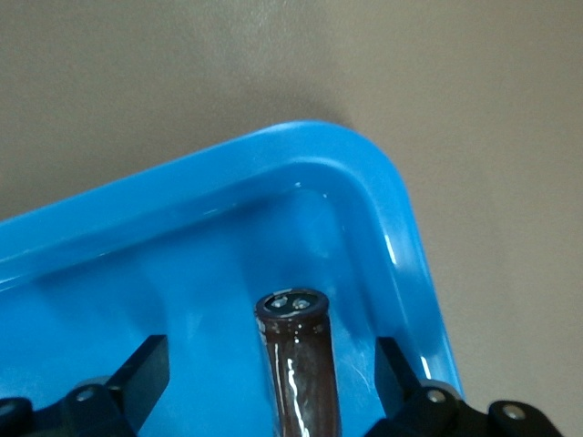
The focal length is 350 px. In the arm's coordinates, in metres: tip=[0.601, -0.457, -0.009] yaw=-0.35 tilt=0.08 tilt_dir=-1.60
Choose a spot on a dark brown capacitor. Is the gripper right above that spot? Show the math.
Dark brown capacitor: pixel (299, 360)
Where the gripper would land: (272, 355)
Offset right in the image ≈ 0.012 m
Offset up in the image ≈ 0.014 m
Image right, in the arm's axes = (cos(yaw), sin(yaw)) = (cos(-0.35), sin(-0.35)) = (0.939, -0.343)
Image up, in the arm's axes = (-sin(yaw), cos(yaw)) = (0.343, 0.939)
Move = offset right · image right + offset up · image up = 0.012 · (0.939, -0.343) + 0.014 · (0.343, 0.939) = (0.016, 0.009) m
Goal = tip + move = (0.601, -0.457) + (0.016, 0.009) = (0.617, -0.448) m
Distance to move = √(0.016² + 0.009²) = 0.018 m
Lined up (within 0.02 m)? 0.018 < 0.02, so yes
